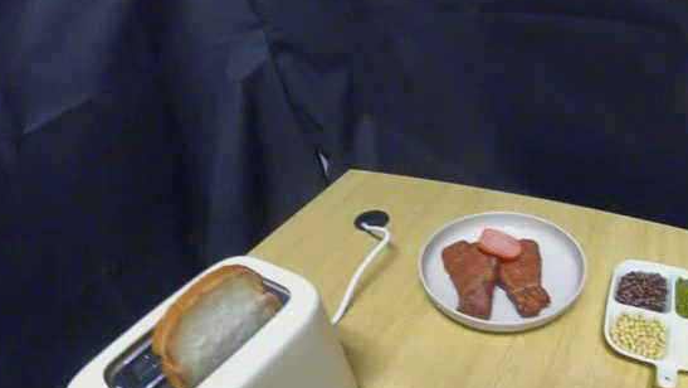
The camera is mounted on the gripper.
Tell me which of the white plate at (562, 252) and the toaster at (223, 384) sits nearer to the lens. toaster
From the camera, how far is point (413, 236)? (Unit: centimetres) 59.1
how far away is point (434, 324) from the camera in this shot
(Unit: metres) 0.422
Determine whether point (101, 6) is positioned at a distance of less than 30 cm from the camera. no
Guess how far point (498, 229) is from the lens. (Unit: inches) 21.0
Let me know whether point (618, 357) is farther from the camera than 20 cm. yes
